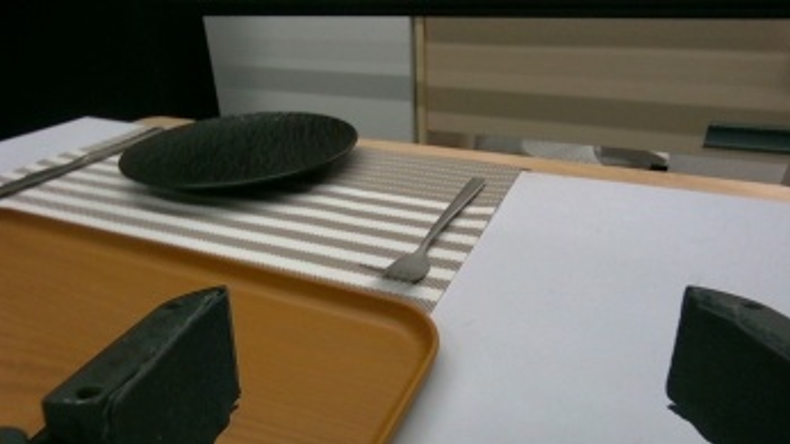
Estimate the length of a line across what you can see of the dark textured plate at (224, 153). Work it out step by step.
Physical size ≈ 20.3 cm
Edge pixels: (119, 165), (356, 137)
Size in the image = sqrt((356 - 119)^2 + (165 - 137)^2) = 239 px
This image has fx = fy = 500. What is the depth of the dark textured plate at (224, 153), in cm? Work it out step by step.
Depth = focal length * physical size / size in the image = 500 * 20.3 / 239 = 42.5 cm
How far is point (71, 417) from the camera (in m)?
0.057
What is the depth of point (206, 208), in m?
0.381
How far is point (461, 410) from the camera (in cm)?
20.4
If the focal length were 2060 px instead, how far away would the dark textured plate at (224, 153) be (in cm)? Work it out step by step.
Depth = focal length * physical size / size in the image = 2060 * 20.3 / 239 = 175.0 cm
